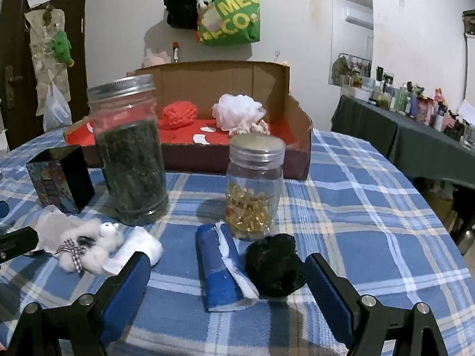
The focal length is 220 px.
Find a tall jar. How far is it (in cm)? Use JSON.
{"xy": [123, 104], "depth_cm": 13.1}
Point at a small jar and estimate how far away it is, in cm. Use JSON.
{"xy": [254, 174], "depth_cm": 14.6}
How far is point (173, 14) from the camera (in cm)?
86.0
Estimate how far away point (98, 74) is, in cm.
125.4
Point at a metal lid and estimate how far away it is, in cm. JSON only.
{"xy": [137, 84], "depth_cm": 12.9}
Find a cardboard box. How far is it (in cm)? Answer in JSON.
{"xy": [199, 82], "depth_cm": 43.3}
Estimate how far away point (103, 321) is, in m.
0.057
